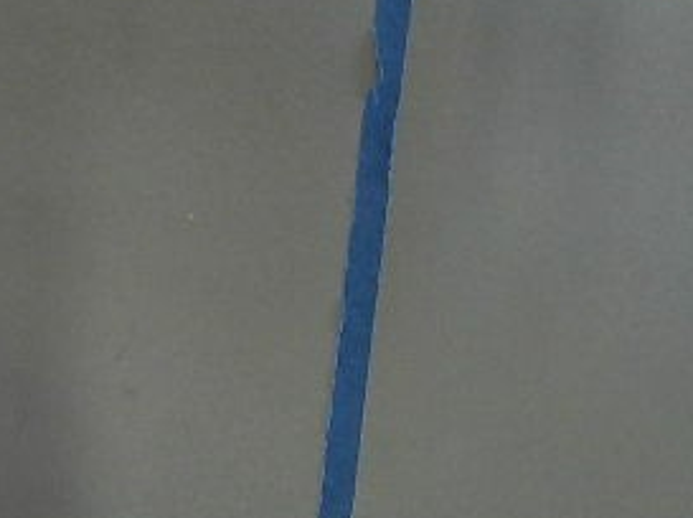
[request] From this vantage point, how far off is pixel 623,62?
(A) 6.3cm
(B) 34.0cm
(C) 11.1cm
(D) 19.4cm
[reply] B
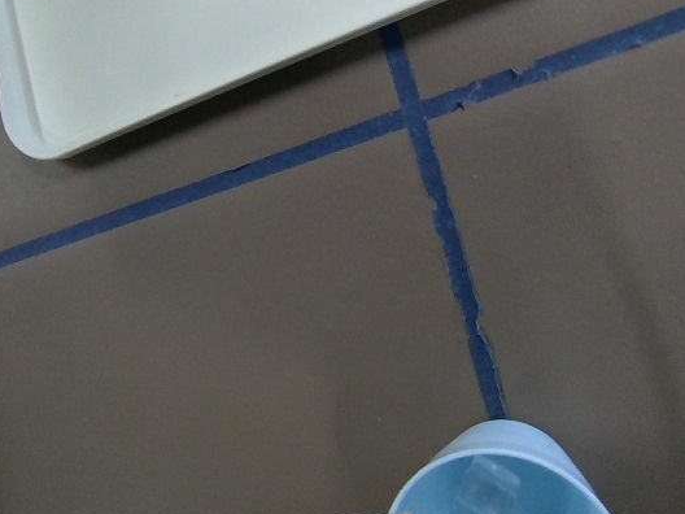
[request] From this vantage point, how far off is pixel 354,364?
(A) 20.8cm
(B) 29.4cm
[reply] B
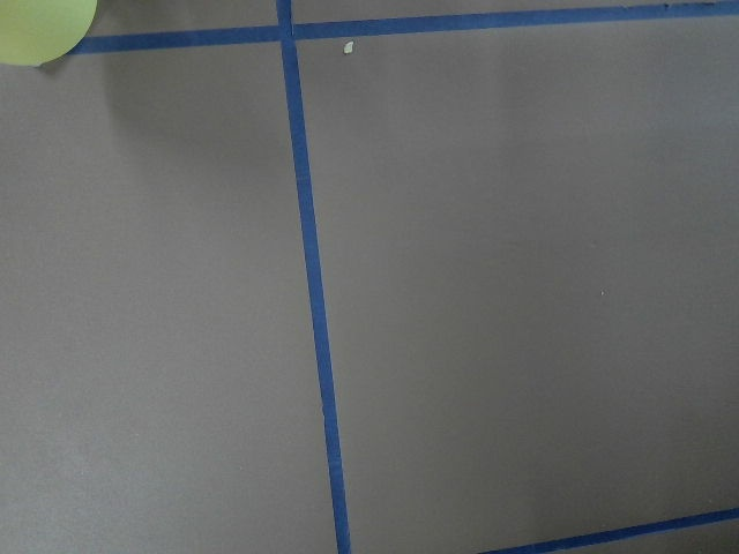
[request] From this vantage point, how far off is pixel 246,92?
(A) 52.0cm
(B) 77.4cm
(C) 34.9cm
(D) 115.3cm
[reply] C
